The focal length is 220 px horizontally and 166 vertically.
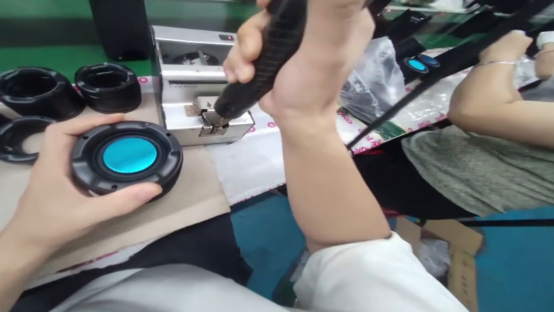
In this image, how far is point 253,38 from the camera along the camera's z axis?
0.120 meters

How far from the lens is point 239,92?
0.591 ft

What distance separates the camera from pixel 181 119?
0.263 metres

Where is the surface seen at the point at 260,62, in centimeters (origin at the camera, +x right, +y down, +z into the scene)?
(-1.1, -8.6, 14.0)

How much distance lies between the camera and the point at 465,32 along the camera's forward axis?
4.064 feet

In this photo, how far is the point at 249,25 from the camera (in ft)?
0.397

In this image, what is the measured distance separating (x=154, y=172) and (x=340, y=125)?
443 mm

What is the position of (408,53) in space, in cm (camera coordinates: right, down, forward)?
(32.0, -33.9, 56.2)

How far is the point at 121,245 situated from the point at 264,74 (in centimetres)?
29.8

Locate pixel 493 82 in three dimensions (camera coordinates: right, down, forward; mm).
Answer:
(438, -208, 521)

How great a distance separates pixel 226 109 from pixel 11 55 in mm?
793

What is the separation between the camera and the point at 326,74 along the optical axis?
0.386 ft

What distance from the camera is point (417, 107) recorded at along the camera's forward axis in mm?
656

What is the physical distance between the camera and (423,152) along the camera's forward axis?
776 mm

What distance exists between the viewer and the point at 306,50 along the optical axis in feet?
0.347

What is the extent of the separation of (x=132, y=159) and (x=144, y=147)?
1.6 centimetres
